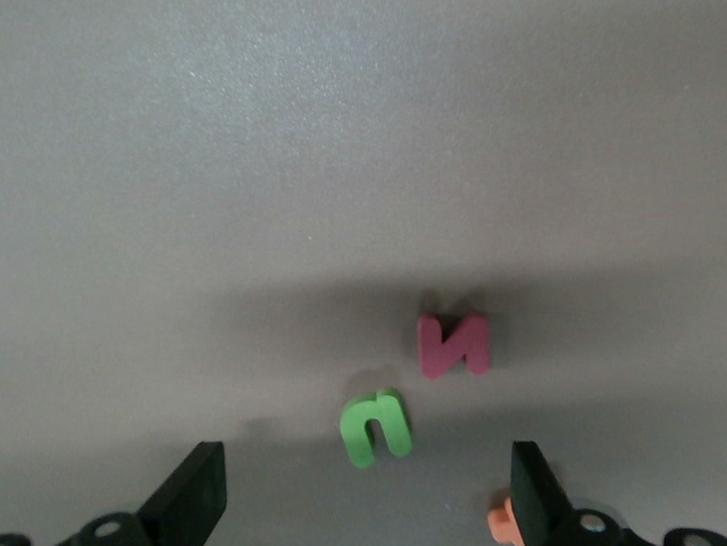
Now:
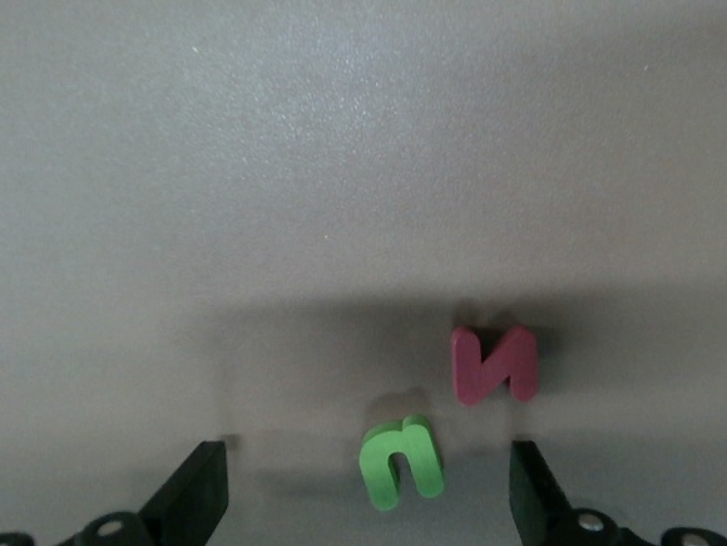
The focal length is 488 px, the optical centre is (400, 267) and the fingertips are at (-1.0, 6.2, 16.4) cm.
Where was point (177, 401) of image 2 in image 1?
[181, 380]
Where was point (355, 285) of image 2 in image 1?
[335, 277]
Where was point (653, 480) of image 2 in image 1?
[586, 438]
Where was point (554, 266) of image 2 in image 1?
[505, 261]
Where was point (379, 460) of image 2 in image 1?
[357, 426]
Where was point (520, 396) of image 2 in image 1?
[475, 371]
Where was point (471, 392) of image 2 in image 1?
[434, 368]
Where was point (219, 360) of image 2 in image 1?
[218, 344]
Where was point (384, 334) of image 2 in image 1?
[360, 320]
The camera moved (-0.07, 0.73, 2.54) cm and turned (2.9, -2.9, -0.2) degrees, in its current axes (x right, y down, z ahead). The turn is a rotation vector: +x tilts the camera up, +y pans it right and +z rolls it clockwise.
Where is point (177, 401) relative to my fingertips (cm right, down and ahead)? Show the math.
Same point in image 1: (181, 380)
Lens distortion: small
Without the rotation = (181, 380) rotated by (-2.9, 2.9, 0.2) degrees = (207, 403)
Shift in x = 207 - 177 = 30 px
Pixels from centre = 207 - 400 = -193 px
Depth = (focal length × move right - pixels from centre × move ahead) / shift = (488 × (-0.07) - (-193) × 2.54) / 30 = (-34.16 - (-490.22)) / 30 = 456.06 / 30 = 15.2 cm
Right of the camera = (x - centre x) × depth / focal length = (177 - 400) × 15.2 / 488 = -6.9 cm
Down from the camera = (y - centre y) × depth / focal length = (401 - 267) × 15.2 / 488 = 4.2 cm
From the fingertips = (right, down, depth) - fingertips = (-6.9, 4.2, 15.2) - (-1.0, 6.2, 16.4) = (-5.9, -2.0, -1.2) cm
Between the fingers? no
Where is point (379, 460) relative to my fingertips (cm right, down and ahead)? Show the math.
Same point in image 1: (357, 426)
Lens distortion: small
Without the rotation = (357, 426) rotated by (-2.9, 2.9, 0.2) degrees = (381, 453)
Shift in y = 453 - 460 = -7 px, too small to triangulate
Depth by eye ≈ 14.9 cm
Right of the camera = (x - centre x) × depth / focal length = (379 - 400) × 14.9 / 488 = -0.6 cm
Down from the camera = (y - centre y) × depth / focal length = (460 - 267) × 14.9 / 488 = 5.9 cm
From the fingertips = (right, down, depth) - fingertips = (-0.6, 5.9, 14.9) - (-1.0, 6.2, 16.4) = (0.4, -0.3, -1.5) cm
Between the fingers? yes
